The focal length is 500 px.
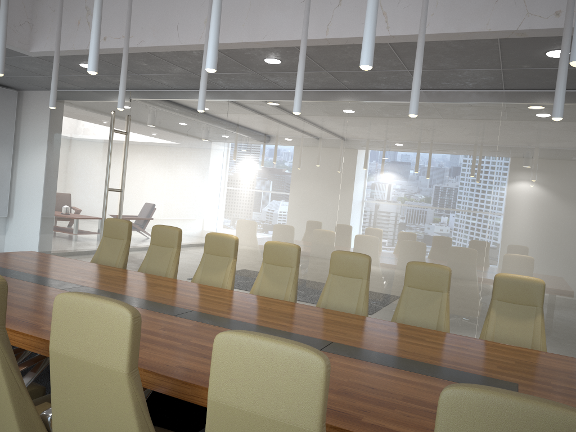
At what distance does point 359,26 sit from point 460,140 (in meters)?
2.42

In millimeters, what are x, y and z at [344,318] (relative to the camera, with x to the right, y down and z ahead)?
(495, 898, 4365)

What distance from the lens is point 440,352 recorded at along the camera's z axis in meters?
3.61

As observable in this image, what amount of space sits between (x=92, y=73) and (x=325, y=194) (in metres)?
4.20

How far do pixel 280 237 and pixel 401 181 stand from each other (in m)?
1.96

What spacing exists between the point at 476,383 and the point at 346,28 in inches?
134

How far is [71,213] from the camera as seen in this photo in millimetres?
9282

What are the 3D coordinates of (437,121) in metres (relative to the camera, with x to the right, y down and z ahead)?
(1.96, -1.24, 6.54)

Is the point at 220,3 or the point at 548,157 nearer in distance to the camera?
the point at 220,3

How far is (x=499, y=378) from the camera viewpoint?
315cm

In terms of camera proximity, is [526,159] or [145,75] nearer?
[526,159]

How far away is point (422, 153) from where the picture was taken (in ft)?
21.7

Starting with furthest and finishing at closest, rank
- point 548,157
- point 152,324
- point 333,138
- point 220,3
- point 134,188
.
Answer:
1. point 134,188
2. point 333,138
3. point 548,157
4. point 152,324
5. point 220,3

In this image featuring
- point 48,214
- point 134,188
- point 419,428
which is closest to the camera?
point 419,428

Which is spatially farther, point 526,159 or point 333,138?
point 333,138

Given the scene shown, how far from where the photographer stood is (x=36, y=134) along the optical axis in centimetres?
975

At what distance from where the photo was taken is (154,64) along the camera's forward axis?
6.70m

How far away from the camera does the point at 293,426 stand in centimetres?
164

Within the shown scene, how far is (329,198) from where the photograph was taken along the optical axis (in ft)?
23.5

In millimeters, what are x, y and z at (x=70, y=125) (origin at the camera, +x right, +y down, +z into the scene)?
(-4076, -1699, 9328)

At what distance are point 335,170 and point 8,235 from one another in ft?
23.1

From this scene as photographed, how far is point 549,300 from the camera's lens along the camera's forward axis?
5.97 meters

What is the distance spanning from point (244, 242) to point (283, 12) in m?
3.69
